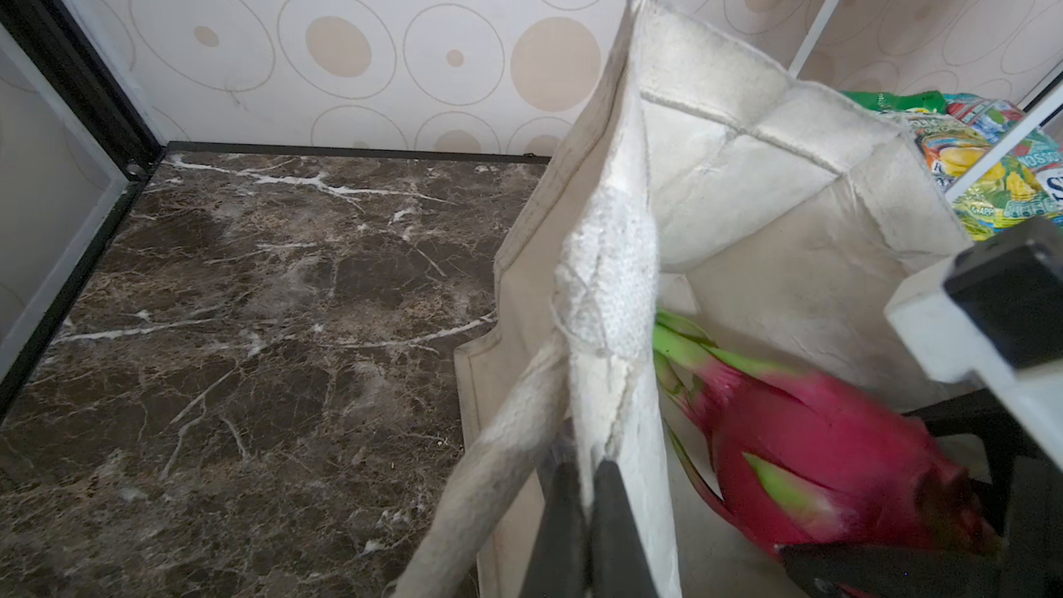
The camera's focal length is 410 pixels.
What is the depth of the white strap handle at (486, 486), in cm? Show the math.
True span ≈ 1.4 cm
Edges: (455, 466), (512, 502)
Apparent span = √((512 − 455)² + (502 − 466)²) = 67 px
Distance from the camera = focal length × true span / apparent span = 410 × 1.4 / 67 = 8.6 cm
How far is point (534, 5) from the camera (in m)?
0.424
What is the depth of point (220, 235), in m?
0.373
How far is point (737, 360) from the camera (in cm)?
21.6
